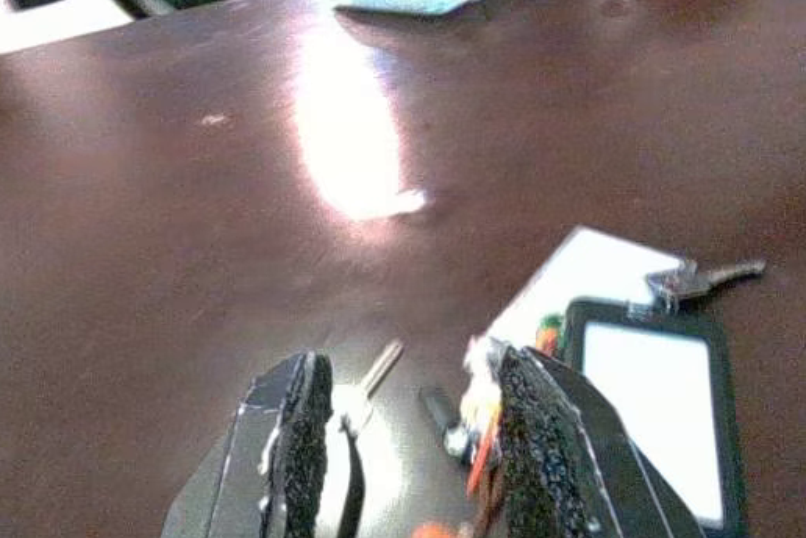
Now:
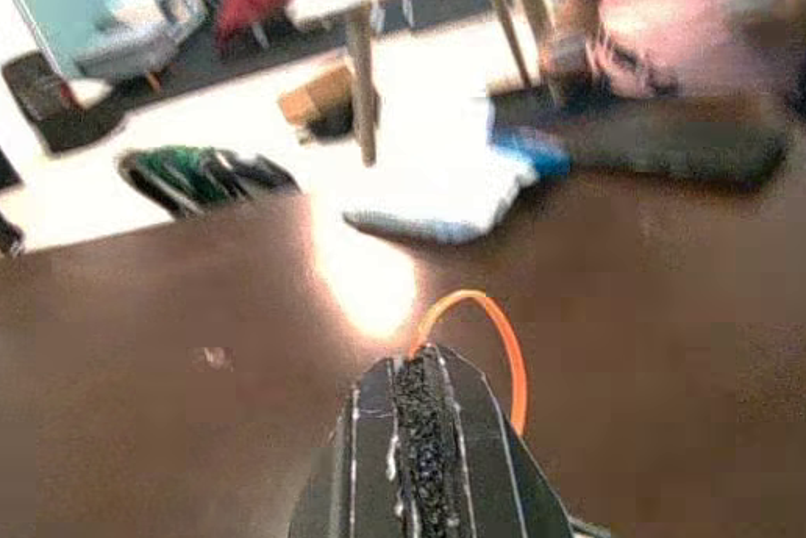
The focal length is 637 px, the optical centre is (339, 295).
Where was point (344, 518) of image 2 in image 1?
on the gripper
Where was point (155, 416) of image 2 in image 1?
[161, 160]
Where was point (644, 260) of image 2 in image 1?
[622, 20]
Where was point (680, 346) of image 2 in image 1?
[646, 80]
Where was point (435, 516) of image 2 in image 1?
on the gripper
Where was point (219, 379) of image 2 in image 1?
[220, 129]
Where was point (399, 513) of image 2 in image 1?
on the gripper
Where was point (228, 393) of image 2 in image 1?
[230, 138]
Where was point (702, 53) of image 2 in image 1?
out of view
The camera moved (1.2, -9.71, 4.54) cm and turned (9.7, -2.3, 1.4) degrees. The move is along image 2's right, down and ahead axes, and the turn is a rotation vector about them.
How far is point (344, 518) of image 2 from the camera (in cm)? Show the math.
In image 1: it moves with the camera, so can't triangulate
Depth by eye ≈ 7.2 cm
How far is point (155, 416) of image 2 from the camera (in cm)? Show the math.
In image 1: (161, 160)
Lens distortion: small
Corrected for the turn = (161, 160) rotated by (-9.7, 2.3, -1.4) degrees = (190, 275)
Shift in y = 275 − 416 = -141 px
Pixels from centre = 275 − 295 = -20 px
Depth = (focal length × move down − pixels from centre × move ahead) / shift = (637 × (-9.71) − (-20) × 4.54) / (-141) = (-6185.27 − (-90.8)) / (-141) = -6094.47 / (-141) = 43.2 cm
